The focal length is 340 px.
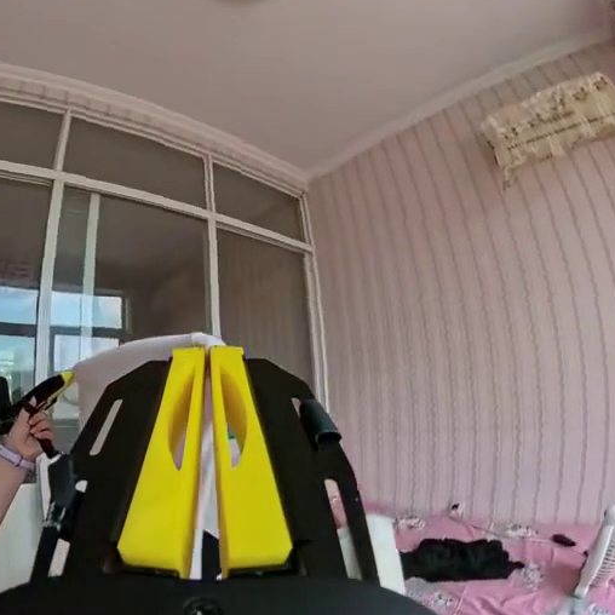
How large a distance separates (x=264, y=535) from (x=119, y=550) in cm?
2.9

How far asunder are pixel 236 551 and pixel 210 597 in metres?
0.013

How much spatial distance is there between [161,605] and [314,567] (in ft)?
0.096

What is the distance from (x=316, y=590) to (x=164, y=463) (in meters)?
0.042

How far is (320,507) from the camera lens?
0.211 feet

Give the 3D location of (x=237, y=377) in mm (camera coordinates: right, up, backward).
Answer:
(-20, -20, -96)

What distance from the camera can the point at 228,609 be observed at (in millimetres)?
38

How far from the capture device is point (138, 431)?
7.0 cm

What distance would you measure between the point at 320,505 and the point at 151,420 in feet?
0.149

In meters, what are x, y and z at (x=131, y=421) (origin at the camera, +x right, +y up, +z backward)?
(-0.043, -0.028, -0.072)

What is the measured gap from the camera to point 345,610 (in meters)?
0.042

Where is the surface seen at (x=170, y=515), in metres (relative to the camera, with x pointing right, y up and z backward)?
(-0.025, -0.042, -0.055)

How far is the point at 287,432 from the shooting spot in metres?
0.080

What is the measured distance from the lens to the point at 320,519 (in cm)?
6.2

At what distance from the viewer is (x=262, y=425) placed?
81 mm

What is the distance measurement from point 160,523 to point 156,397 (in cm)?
3.6

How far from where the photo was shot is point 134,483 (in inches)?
2.31

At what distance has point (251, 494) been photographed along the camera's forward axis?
64 millimetres
